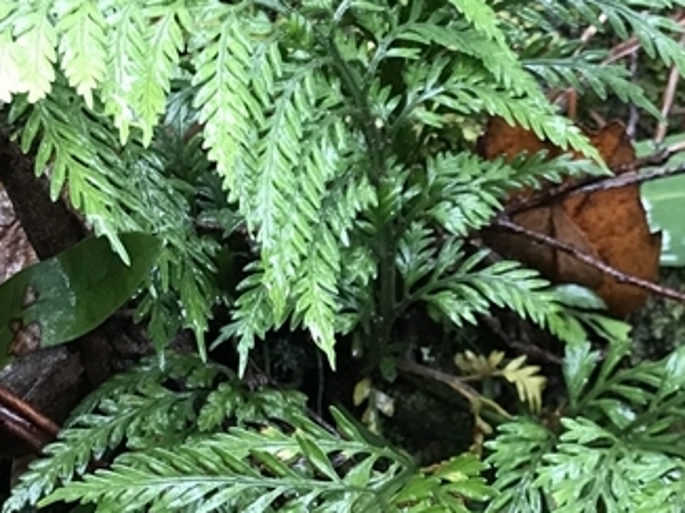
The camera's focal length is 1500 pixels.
Between the brown dead leaf near (585, 223) and pixel (639, 472), the one lying at greater depth is the brown dead leaf near (585, 223).
Seen from the camera, pixel (616, 190) lies at a depth of 44.4cm.
Relative to the camera, pixel (173, 503) sits at a depth of 35.8cm.
Seen from the camera, pixel (427, 207) lies at a depth of 39.2cm.
As the crow flies, the brown dead leaf near (585, 223) to pixel (639, 472) is 9.9cm.
Measured point to point, pixel (616, 190) and pixel (173, 503) are 16.8cm apart.
